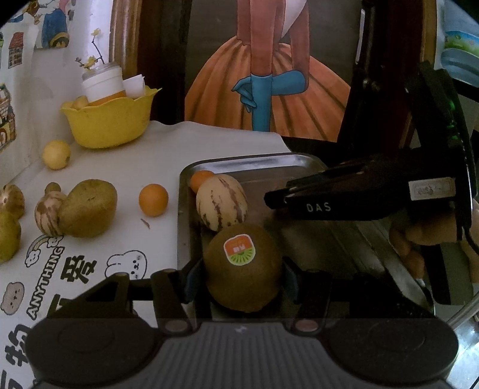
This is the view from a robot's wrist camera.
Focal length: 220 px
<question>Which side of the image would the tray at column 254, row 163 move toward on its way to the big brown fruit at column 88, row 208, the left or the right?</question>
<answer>Left.</answer>
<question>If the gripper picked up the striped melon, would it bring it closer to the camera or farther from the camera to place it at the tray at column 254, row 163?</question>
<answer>Farther.</answer>
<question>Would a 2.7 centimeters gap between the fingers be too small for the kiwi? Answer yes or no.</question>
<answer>Yes.</answer>
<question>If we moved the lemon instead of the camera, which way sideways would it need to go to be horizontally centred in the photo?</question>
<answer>Right.</answer>
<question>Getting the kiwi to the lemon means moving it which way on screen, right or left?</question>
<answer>Left.</answer>
